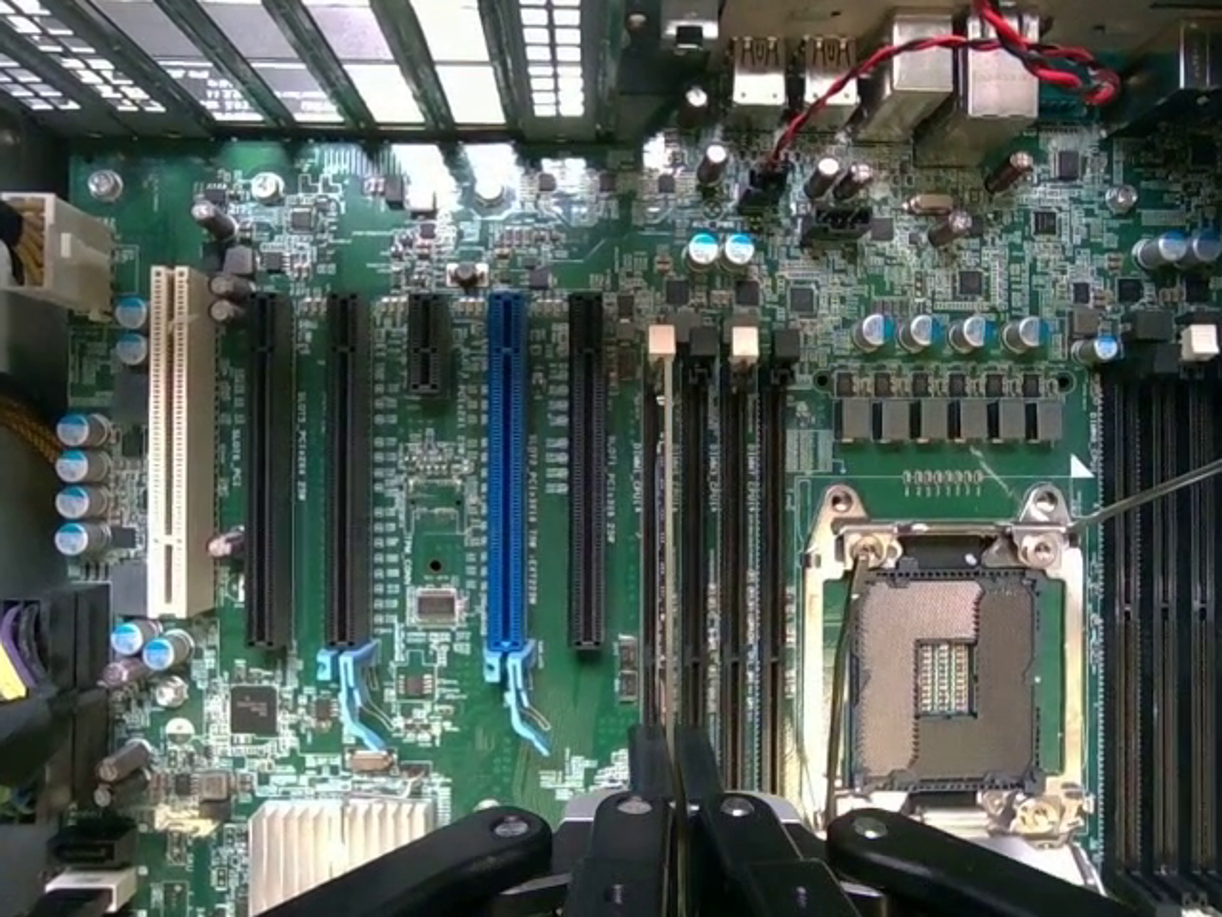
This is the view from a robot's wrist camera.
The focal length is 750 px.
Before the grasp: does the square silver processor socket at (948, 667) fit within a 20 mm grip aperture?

no

